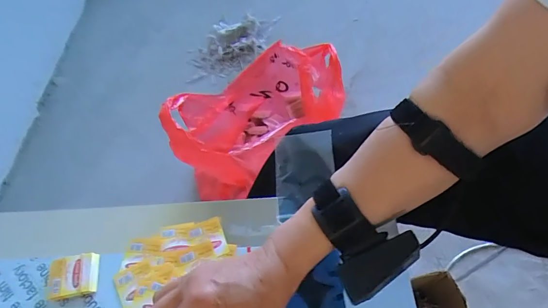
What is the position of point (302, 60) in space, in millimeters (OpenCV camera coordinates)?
(69, -227, 868)

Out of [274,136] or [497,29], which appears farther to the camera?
[274,136]

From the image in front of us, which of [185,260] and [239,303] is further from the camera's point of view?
[185,260]

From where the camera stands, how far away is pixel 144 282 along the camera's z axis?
36.6 cm

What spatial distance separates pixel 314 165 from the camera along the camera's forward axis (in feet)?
1.330

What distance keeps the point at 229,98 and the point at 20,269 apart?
0.554 metres

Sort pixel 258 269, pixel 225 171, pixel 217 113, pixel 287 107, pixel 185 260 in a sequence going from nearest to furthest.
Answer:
1. pixel 258 269
2. pixel 185 260
3. pixel 225 171
4. pixel 217 113
5. pixel 287 107

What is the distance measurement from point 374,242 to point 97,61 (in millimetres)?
1282

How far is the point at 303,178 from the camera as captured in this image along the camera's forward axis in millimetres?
404

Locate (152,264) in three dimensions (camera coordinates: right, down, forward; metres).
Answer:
(-0.128, 0.116, 0.377)

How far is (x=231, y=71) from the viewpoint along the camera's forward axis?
119.5cm

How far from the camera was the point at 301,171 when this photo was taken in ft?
1.334

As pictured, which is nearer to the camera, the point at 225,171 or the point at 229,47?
the point at 225,171

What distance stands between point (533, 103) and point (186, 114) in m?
0.635

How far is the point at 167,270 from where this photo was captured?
37.1cm

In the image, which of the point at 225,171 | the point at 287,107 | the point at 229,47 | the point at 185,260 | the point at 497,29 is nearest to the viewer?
the point at 497,29

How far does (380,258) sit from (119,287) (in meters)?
0.262

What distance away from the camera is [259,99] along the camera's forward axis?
0.974 m

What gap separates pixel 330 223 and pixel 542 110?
0.177m

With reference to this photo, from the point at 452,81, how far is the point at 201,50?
109.3 cm

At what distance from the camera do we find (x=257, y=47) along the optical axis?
124.5cm

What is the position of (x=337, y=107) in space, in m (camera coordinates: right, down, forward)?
(0.149, -0.108, 0.837)

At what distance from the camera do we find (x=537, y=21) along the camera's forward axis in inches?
8.82
